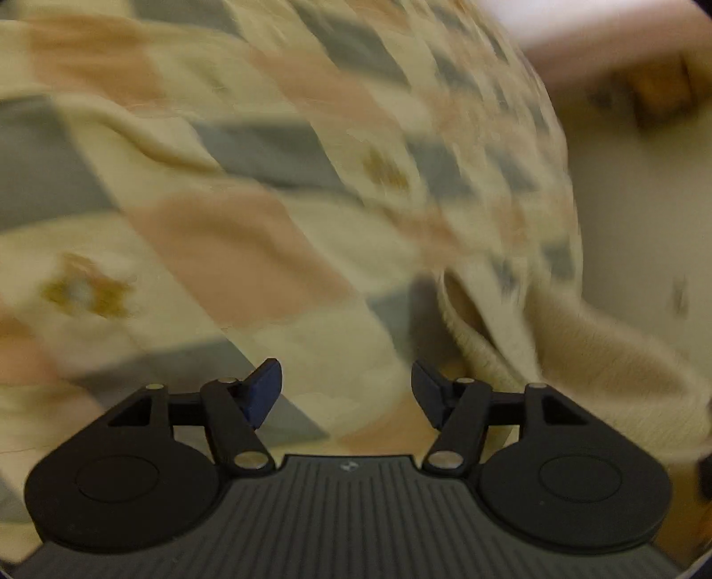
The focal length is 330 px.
The picture puts the surface at <590, 210> at a depth of 1612 mm.
The picture puts the surface at <597, 113> at a depth of 1477 mm.
The picture puts the surface at <377, 214> at a depth of 281 mm.
The picture puts the surface at <243, 73> at a depth of 226 mm.
The picture puts the surface at <133, 333> at a depth of 155 mm.
The picture puts the surface at <228, 140> at a depth of 209 mm.
Looking through the camera, the surface at <334, 502> is about 50 mm away.
The straight-line distance between the surface at <133, 333> and the surface at <377, 214> is 211 mm.
